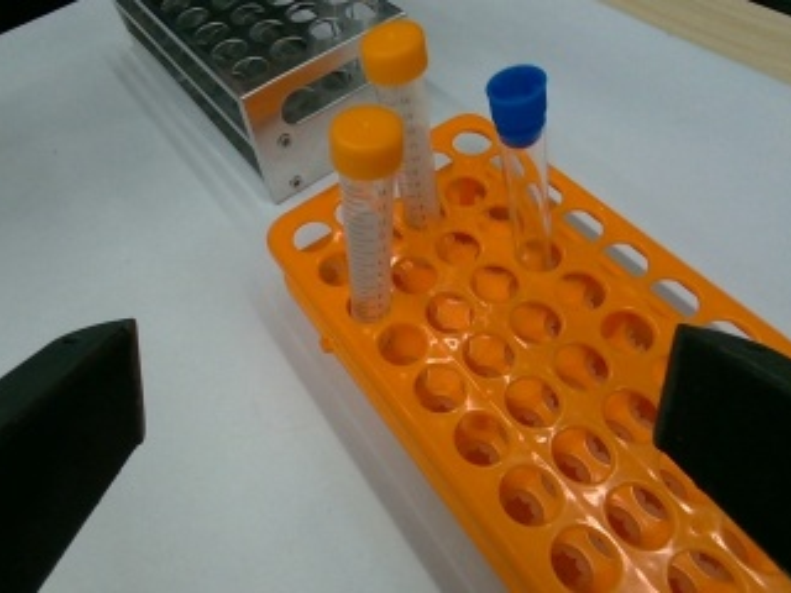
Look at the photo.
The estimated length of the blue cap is 2.2 centimetres.
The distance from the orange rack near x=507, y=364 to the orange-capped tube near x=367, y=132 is 10.0 centimetres.
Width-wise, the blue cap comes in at 1.5 centimetres.
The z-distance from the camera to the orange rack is 19.5 centimetres.
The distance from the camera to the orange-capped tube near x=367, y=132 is 14.6 centimetres.
